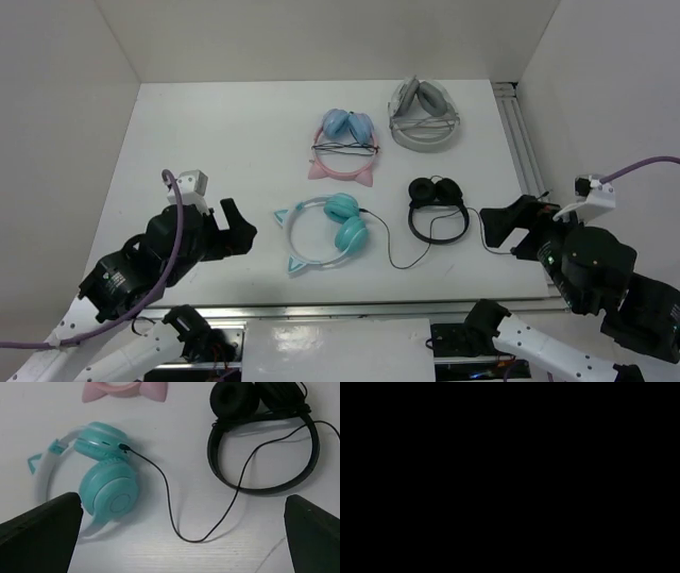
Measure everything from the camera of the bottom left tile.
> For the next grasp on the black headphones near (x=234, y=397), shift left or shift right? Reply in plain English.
Right for the black headphones near (x=234, y=397).
